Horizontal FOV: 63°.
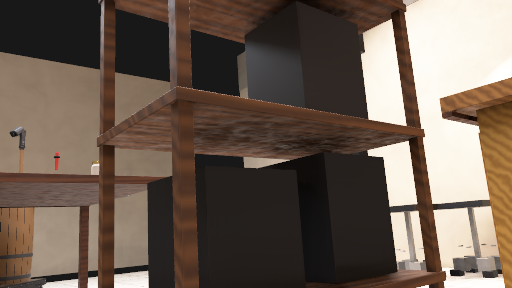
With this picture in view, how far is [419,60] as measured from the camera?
4.318 m

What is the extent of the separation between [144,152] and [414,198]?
15.573 ft

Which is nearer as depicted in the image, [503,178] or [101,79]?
[101,79]

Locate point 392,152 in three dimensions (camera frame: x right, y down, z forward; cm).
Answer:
(146.4, 9.1, 449.2)

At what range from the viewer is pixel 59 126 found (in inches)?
258.61

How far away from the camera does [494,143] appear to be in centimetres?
149.2

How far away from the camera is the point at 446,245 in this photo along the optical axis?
3955 millimetres

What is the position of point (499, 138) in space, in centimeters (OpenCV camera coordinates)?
(86.1, -1.9, 148.1)

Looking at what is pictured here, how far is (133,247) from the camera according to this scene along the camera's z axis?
6909 millimetres

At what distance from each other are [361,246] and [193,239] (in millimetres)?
537

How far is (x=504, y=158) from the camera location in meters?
1.463

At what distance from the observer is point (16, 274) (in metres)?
3.458

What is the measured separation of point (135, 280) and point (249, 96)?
3.938m

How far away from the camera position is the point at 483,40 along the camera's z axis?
3823 mm

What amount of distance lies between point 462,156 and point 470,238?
2.449 ft

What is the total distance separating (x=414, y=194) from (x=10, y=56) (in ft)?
19.695

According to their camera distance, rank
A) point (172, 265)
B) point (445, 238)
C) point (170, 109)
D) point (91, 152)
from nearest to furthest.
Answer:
point (170, 109)
point (172, 265)
point (445, 238)
point (91, 152)

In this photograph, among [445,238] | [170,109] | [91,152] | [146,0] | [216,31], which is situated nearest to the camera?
[170,109]

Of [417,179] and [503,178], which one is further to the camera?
[503,178]

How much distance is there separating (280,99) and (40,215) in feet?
19.928

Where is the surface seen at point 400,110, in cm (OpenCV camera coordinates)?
(153.6, -35.6, 445.2)

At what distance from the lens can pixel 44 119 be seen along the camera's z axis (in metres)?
6.454

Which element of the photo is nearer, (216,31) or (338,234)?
(338,234)
